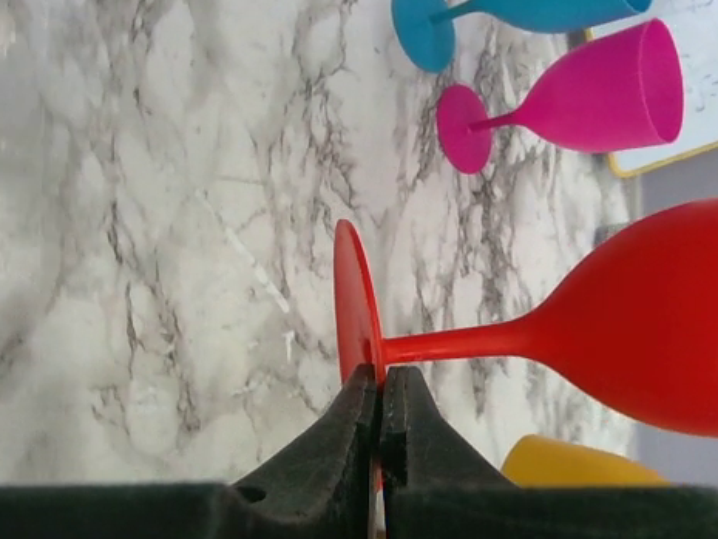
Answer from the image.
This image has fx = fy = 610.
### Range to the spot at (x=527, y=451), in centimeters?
33.0 cm.

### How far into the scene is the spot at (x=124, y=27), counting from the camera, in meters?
0.319 m.

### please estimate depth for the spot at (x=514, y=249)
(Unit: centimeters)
55.7 cm.

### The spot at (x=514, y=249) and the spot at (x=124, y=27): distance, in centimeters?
36.8 cm.

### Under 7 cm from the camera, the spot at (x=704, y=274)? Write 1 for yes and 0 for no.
0

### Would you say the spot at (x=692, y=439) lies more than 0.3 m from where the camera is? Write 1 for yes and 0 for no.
1

